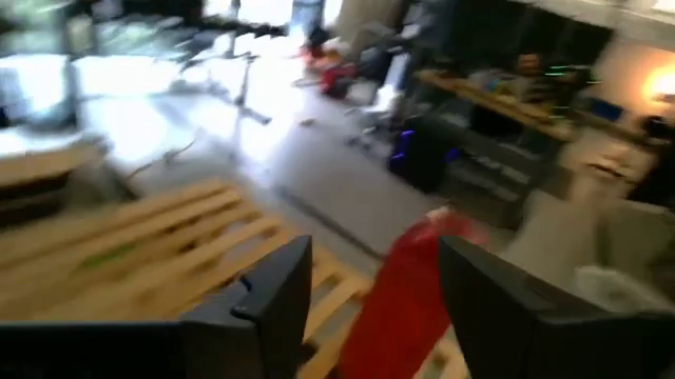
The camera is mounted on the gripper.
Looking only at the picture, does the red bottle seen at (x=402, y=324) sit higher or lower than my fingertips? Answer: The red bottle seen at (x=402, y=324) is lower in the picture.
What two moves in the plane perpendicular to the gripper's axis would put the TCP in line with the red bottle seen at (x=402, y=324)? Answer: You'd move 0.024m right and 0.090m down.
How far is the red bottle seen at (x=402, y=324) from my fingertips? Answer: 0.114m away.
